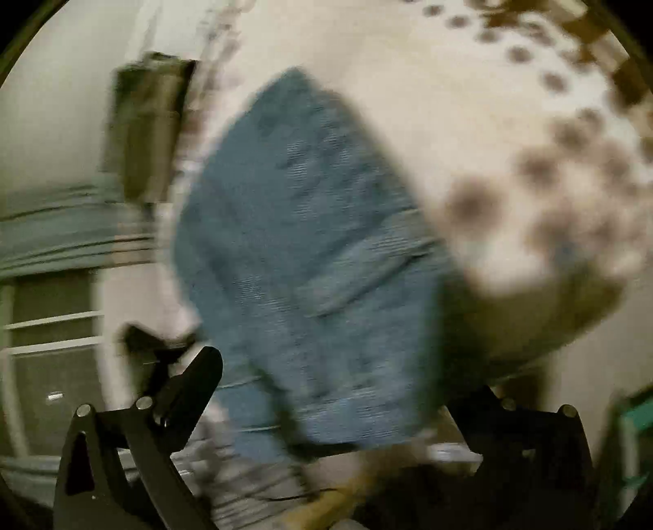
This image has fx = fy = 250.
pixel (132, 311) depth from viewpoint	133.2 centimetres.
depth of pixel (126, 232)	145.3 centimetres.
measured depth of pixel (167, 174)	46.1 centimetres.
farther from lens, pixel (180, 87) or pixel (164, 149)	Pixel (164, 149).
